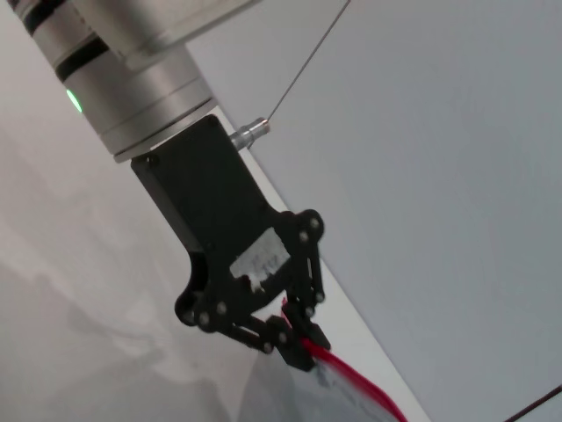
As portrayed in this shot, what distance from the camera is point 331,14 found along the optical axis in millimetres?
549

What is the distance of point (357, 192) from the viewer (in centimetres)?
52.9

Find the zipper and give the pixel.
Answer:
(363, 381)

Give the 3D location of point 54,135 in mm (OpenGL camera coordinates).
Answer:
(-185, 61, -427)

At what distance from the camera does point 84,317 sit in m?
0.333

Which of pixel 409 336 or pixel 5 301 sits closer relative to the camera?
pixel 5 301

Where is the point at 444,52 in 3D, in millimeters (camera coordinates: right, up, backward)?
(136, 138, -463)

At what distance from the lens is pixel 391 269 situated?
0.507 m

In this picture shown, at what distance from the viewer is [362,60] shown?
52.3 cm

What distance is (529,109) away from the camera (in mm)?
417

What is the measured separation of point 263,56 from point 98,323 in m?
0.389

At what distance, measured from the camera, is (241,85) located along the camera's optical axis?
64.9 cm

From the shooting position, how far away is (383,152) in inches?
19.97

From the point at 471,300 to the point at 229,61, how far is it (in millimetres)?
402

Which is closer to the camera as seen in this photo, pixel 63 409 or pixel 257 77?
pixel 63 409

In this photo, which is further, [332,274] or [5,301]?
[332,274]

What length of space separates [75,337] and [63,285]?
3.8cm

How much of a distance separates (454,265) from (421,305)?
0.051 meters
